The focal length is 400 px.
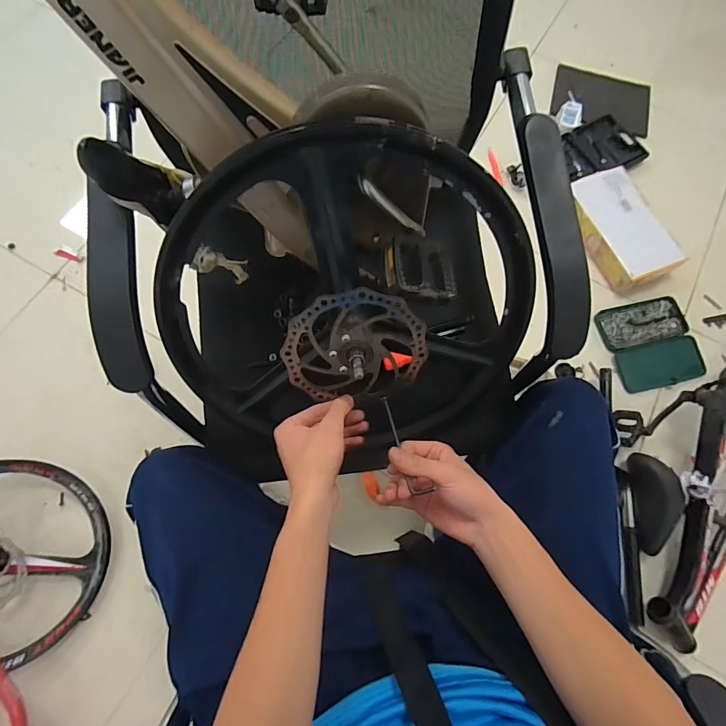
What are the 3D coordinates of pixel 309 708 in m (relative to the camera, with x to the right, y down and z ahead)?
(-0.042, 0.273, 0.318)

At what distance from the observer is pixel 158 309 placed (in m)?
0.417

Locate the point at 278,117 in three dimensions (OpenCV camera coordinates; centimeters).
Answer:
(-7.8, -22.6, 37.1)

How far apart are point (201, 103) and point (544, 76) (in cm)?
147.7

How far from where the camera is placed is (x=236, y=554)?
0.448 metres

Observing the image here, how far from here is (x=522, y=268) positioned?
0.430 meters

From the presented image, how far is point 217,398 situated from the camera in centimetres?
51.0

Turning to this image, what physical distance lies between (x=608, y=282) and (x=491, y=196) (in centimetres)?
101.0

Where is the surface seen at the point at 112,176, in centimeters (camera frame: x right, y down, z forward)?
(-25.8, -19.2, 41.4)

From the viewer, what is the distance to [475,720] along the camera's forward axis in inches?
13.91

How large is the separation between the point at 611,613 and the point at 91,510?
0.993 meters

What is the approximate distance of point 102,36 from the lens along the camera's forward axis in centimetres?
30.5

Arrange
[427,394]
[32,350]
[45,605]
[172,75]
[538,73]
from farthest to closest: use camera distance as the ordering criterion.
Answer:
[538,73], [32,350], [45,605], [427,394], [172,75]

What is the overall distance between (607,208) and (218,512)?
131.5 centimetres

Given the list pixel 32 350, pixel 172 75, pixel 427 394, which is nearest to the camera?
pixel 172 75

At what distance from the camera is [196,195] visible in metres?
0.353

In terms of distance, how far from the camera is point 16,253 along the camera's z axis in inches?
44.96

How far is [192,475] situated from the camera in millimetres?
494

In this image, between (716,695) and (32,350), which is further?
(32,350)

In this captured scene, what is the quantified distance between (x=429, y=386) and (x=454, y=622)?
0.275 metres

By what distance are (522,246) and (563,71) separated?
1.405 meters

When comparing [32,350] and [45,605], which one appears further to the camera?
[32,350]

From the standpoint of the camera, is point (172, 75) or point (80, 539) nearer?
point (172, 75)
